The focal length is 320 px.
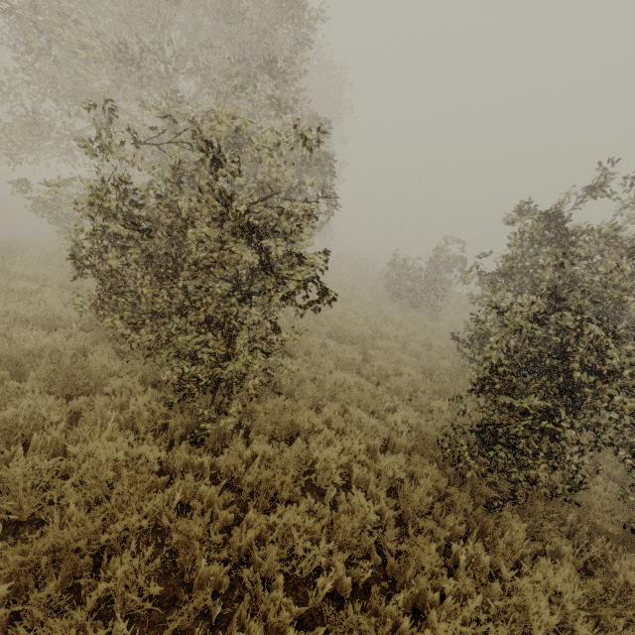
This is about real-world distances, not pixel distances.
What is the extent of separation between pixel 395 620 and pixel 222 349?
353 centimetres

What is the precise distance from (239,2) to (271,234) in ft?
28.4

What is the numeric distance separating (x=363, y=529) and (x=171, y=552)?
7.48 ft

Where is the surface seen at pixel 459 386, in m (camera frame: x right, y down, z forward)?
(3.78, 1.83, 8.44)

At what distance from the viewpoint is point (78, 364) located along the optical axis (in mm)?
5105

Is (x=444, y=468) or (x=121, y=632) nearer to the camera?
(x=121, y=632)

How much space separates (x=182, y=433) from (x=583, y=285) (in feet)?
23.1

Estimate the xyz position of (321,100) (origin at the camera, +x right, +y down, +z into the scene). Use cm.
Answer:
(30, -1435, 2102)

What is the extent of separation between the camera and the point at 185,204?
3771mm

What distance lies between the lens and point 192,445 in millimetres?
4859

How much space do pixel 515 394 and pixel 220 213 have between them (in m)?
4.86

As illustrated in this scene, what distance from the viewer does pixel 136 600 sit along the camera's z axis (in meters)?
2.78

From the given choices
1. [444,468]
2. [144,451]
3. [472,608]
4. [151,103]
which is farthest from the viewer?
[444,468]

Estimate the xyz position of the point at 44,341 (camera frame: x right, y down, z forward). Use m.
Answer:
(-4.65, 0.41, 5.40)

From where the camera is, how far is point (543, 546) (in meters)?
4.65

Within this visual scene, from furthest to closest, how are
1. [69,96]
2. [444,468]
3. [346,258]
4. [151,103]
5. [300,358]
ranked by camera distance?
1. [346,258]
2. [69,96]
3. [300,358]
4. [444,468]
5. [151,103]

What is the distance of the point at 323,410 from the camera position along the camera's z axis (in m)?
6.08

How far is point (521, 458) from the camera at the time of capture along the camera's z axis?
4410 mm

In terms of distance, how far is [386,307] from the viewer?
15.3m

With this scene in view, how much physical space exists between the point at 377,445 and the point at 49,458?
15.0ft

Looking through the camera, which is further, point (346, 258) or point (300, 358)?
point (346, 258)
